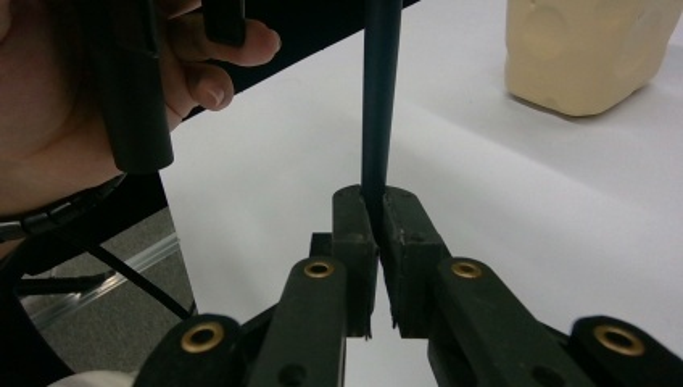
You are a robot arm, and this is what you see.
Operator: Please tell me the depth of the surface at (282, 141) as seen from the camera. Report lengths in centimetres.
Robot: The camera is 34 centimetres from the surface at (282, 141).
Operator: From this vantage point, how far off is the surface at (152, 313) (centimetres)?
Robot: It's 120 centimetres away.
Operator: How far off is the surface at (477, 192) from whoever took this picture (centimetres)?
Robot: The depth is 23 centimetres.
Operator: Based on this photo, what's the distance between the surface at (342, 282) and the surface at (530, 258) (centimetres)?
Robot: Close to 16 centimetres.
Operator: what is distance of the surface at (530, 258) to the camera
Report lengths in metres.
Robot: I'd say 0.19 metres.
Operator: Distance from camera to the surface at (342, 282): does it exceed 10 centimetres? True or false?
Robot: false
